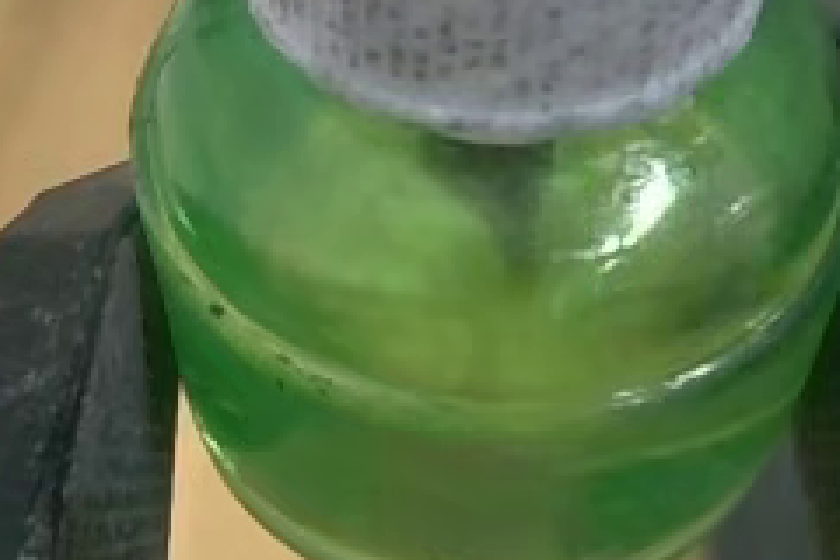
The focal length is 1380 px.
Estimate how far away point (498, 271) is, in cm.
6.6
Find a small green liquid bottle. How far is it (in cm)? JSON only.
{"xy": [488, 376], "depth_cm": 6.8}
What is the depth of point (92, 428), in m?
0.067
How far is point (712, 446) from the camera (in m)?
0.073
